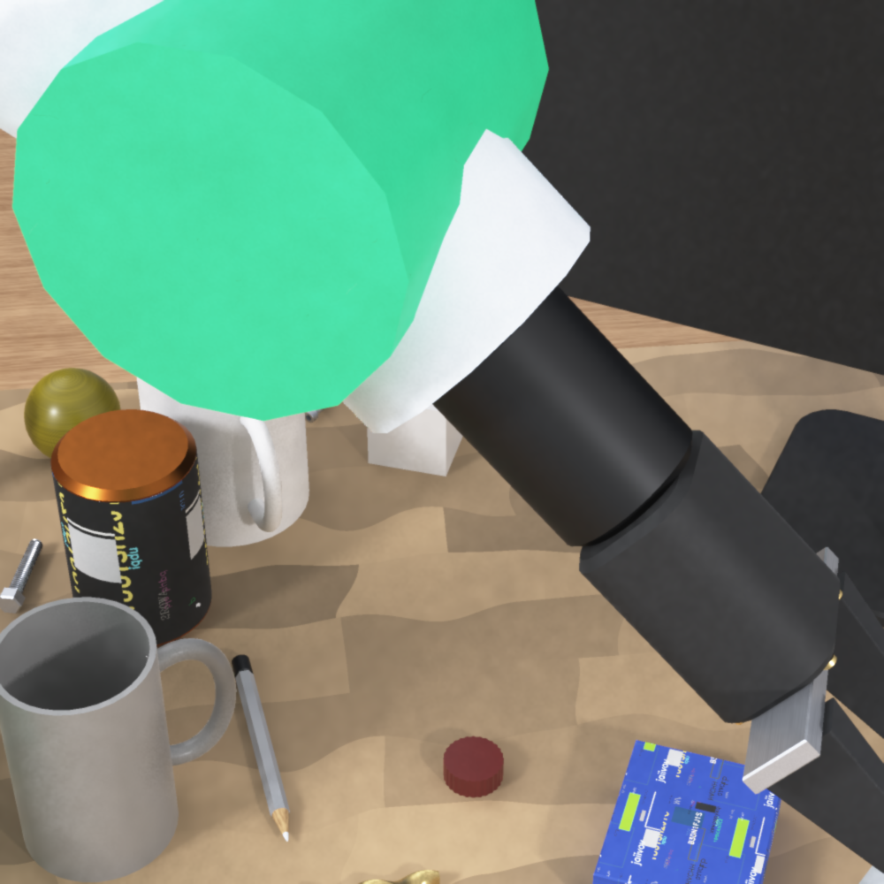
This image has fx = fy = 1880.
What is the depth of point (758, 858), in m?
0.857
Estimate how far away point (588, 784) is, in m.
0.927
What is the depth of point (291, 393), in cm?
46.1
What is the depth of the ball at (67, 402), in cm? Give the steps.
True span ≈ 5.4 cm
Edges: (26, 431), (103, 378)
Apparent span = √((103 - 26)² + (431 - 378)²) = 93 px
Distance from the camera = focal length · true span / apparent span = 1880 · 5.4 / 93 = 109.2 cm
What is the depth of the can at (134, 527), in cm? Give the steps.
True span ≈ 7.2 cm
Edges: (63, 537), (203, 519)
Apparent span = √((203 - 63)² + (537 - 519)²) = 141 px
Distance from the camera = focal length · true span / apparent span = 1880 · 7.2 / 141 = 96.0 cm
